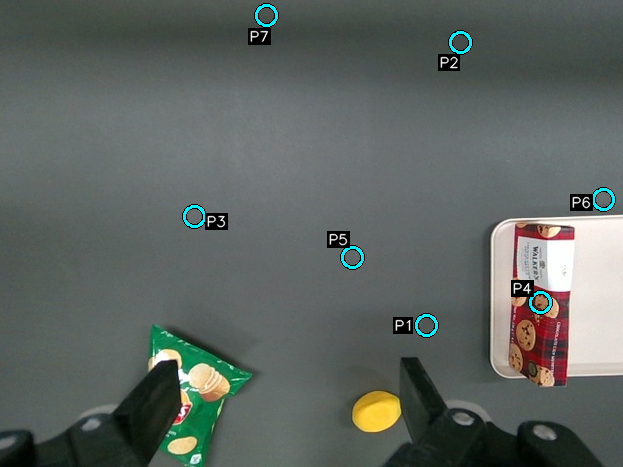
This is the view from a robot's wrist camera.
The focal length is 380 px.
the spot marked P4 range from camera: 55.7 centimetres
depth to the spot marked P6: 60.5 centimetres
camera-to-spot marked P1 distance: 62.9 centimetres
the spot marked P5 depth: 62.0 centimetres
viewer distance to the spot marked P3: 61.7 centimetres
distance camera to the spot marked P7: 58.6 centimetres
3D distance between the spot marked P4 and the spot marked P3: 55.2 centimetres
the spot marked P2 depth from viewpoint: 58.6 centimetres
